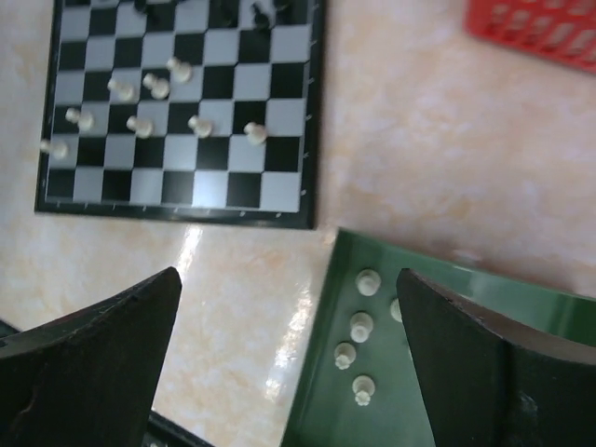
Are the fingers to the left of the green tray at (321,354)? Yep.
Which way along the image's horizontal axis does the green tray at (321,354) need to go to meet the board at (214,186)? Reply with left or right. Left.
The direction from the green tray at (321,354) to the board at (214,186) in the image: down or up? Up.
